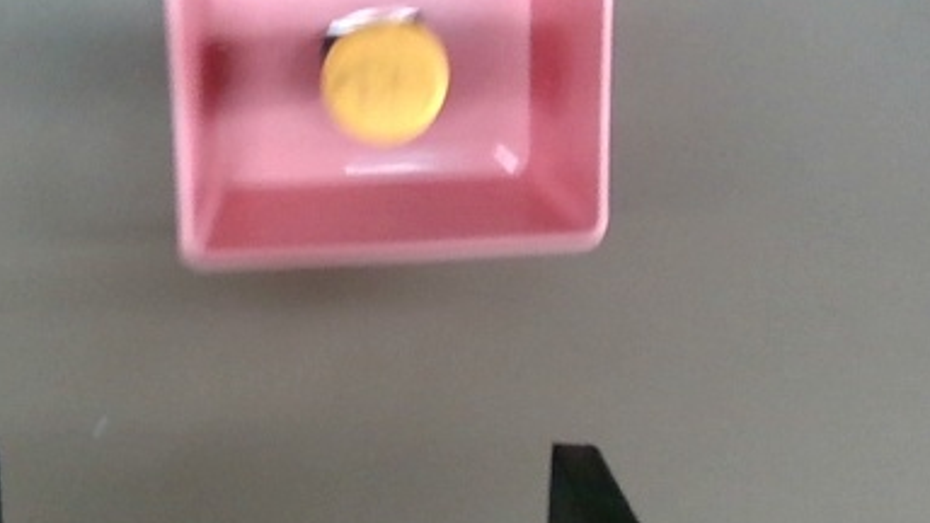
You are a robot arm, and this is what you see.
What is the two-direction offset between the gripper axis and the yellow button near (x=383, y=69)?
2.4 cm right / 6.2 cm up.
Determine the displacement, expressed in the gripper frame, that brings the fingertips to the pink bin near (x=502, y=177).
7.7 cm right / 1.4 cm up / 22.1 cm forward.
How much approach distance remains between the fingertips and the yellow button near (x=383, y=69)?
13.8 cm.
